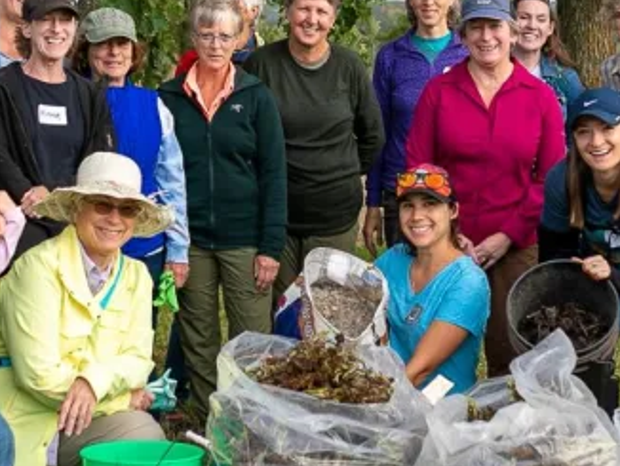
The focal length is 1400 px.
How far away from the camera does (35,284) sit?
14.1 ft

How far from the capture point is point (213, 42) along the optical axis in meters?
5.39

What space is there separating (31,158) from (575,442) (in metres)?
2.12

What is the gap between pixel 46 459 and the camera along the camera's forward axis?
439cm

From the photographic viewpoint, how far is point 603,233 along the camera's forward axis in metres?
4.96

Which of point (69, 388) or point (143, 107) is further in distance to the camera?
point (143, 107)

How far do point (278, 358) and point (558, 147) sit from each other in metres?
1.64

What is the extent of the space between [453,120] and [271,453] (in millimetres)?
1835

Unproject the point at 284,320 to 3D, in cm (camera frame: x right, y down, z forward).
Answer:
(-10, 33, 525)

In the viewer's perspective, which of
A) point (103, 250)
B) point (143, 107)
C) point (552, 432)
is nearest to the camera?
point (552, 432)

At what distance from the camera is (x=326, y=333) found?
180 inches

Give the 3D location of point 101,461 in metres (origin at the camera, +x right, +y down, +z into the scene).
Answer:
(-0.62, 0.68, 4.13)

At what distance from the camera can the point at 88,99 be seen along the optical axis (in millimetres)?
4915

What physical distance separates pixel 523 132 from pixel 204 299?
142 cm

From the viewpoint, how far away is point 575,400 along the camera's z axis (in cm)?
390

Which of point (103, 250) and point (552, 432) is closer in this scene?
point (552, 432)

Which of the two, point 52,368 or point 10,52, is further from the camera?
point 10,52

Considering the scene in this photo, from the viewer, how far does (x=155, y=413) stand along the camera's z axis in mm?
5361

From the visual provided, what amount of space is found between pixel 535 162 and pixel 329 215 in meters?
0.87

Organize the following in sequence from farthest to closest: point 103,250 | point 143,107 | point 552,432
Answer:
point 143,107, point 103,250, point 552,432

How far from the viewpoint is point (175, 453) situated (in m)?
4.24

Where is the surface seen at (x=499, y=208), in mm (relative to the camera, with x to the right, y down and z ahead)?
(717, -93, 5378)

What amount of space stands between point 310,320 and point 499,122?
1.12m
